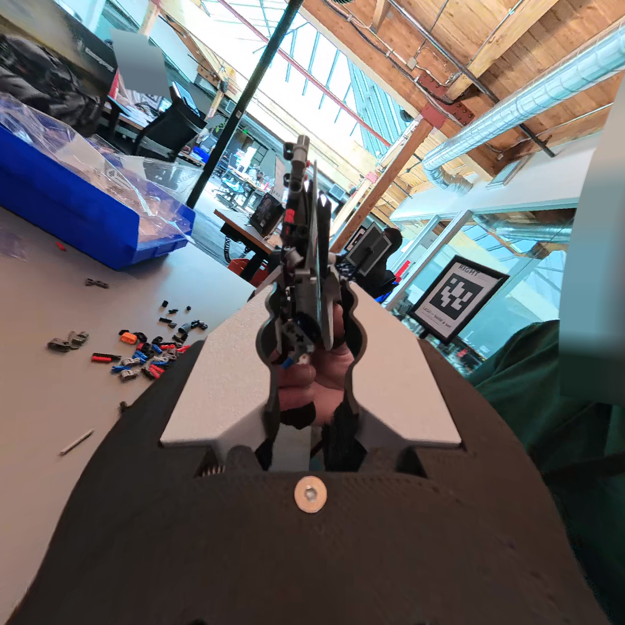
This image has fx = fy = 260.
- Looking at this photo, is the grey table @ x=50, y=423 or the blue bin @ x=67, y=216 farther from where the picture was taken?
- Farther: the blue bin
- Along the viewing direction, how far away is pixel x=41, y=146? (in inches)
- Roughly 13.3 in.
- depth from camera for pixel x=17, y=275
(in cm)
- Depth: 28.9 cm.
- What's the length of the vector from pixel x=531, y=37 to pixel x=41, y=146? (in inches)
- I'd say 156.7 in.
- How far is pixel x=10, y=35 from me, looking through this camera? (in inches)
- Around 14.5 in.
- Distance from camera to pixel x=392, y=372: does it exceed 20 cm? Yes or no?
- no
